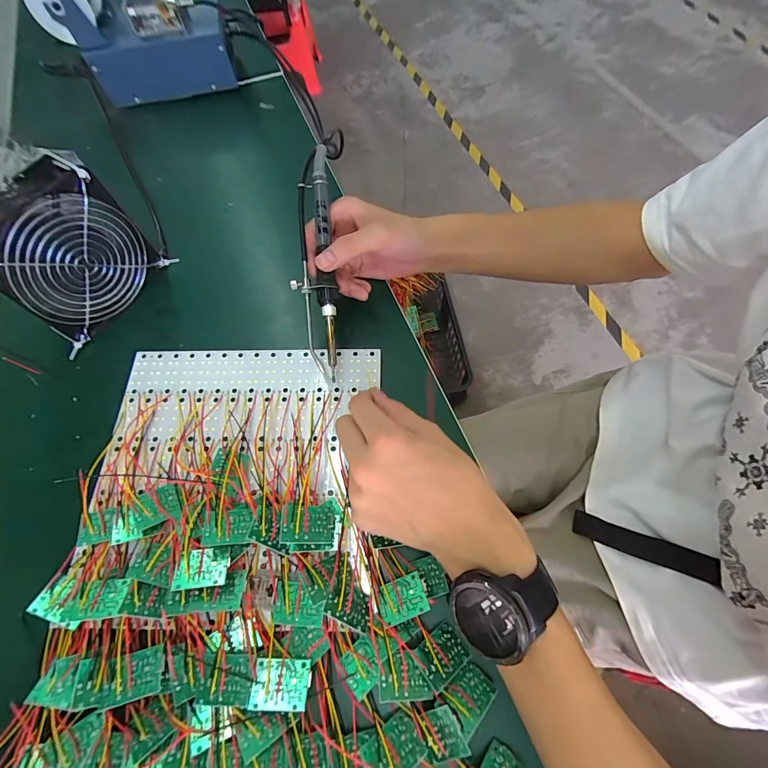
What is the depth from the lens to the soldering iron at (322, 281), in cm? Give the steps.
Edges: (333, 134), (331, 382)
True size across the view: about 22.8 cm
Size in pixels = sqrt((333 - 331)^2 + (382 - 134)^2) = 248 px
Focal length: about 360 px
Depth = focal length * true size / size in pixels = 360 * 22.8 / 248 = 33.1 cm
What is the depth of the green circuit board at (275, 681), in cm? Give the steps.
Edges: (251, 685), (310, 685)
True size across the view: about 3.7 cm
Size in pixels = 310 - 251 = 59 px
Depth = focal length * true size / size in pixels = 360 * 3.7 / 59 = 22.6 cm
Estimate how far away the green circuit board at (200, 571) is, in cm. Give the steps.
Edges: (174, 571), (229, 566)
True size across the view: about 3.9 cm
Size in pixels = sqrt((229 - 174)^2 + (571 - 566)^2) = 55 px
Depth = focal length * true size / size in pixels = 360 * 3.9 / 55 = 25.5 cm
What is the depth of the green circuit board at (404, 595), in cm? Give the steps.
Edges: (379, 610), (425, 589)
True size across the view: about 3.5 cm
Size in pixels = sqrt((425 - 379)^2 + (610 - 589)^2) = 51 px
Depth = focal length * true size / size in pixels = 360 * 3.5 / 51 = 24.7 cm
